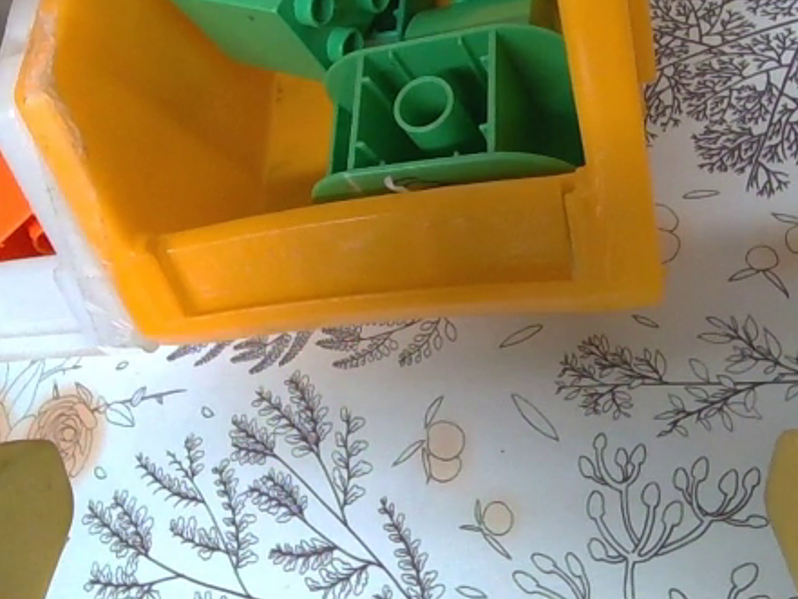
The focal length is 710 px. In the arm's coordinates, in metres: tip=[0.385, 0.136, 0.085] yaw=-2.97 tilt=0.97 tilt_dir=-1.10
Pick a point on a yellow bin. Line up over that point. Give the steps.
Yellow bin: at (370, 274)
Spot straight below the gripper: (546, 501)
Gap right in the image ≈ -0.023 m
Gap up in the image ≈ 0.042 m
Image right, in the arm's axes = (cos(yaw), sin(yaw)) = (cos(-2.97), sin(-2.97)) = (-0.985, -0.171)
Image up, in the arm's axes = (-sin(yaw), cos(yaw)) = (0.171, -0.985)
Move = gap right · image right + gap up · image up = -0.023 · (-0.985, -0.171) + 0.042 · (0.171, -0.985) = (0.030, -0.037) m
New position = tip + move = (0.385, 0.136) + (0.030, -0.037) = (0.415, 0.099) m
Distance to move = √(0.030² + (-0.037)²) = 0.048 m
Lined up before the move (within 0.02 m)? 0.048 ≥ 0.02, so no
